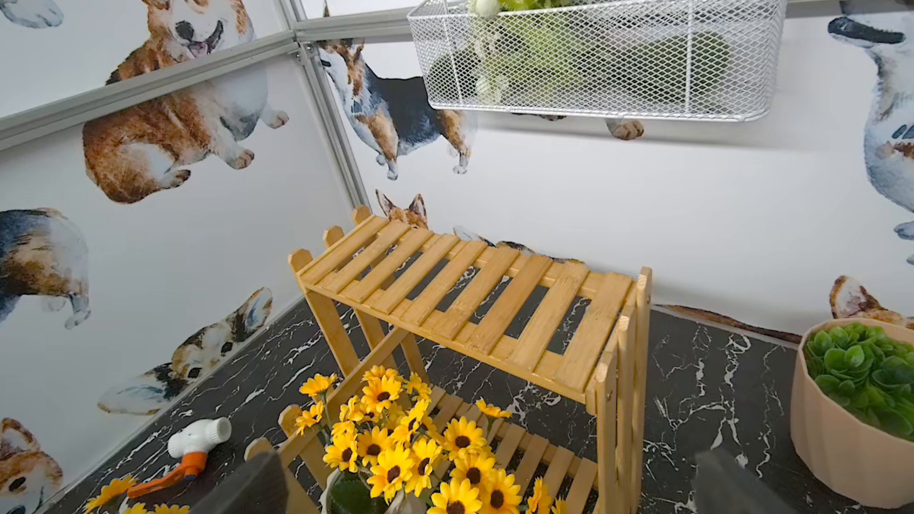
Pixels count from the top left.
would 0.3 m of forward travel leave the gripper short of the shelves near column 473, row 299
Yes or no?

no

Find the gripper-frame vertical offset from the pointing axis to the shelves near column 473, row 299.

For the arm to point straight at the shelves near column 473, row 299, its up/down shift in the gripper's frame is 9.7 cm down.

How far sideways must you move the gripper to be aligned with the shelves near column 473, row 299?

1.5 cm to the left to line up with the shelves near column 473, row 299.

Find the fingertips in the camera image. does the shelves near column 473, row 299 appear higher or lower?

In the camera image, the shelves near column 473, row 299 appears higher than the fingertips.

